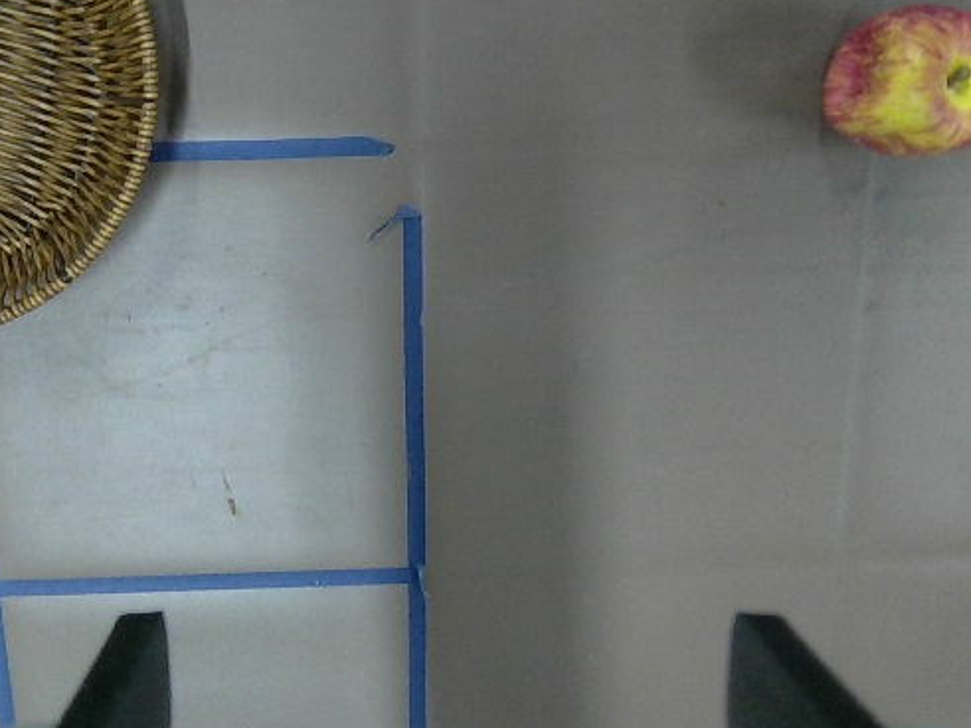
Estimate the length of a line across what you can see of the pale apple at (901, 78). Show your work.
Actual size ≈ 6.5 cm
Endpoints: (901, 8), (901, 155)
Size in pixels = 155 − 8 = 147 px
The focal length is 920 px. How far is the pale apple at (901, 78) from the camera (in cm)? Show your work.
Distance from the camera = focal length × actual size ÷ size in pixels = 920 × 6.5 ÷ 147 = 40.7 cm
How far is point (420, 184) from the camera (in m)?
0.468
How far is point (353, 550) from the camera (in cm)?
50.5
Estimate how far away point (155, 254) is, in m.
0.471
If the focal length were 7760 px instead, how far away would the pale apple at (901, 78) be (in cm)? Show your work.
Distance from the camera = focal length × actual size ÷ size in pixels = 7760 × 6.5 ÷ 147 = 343.1 cm
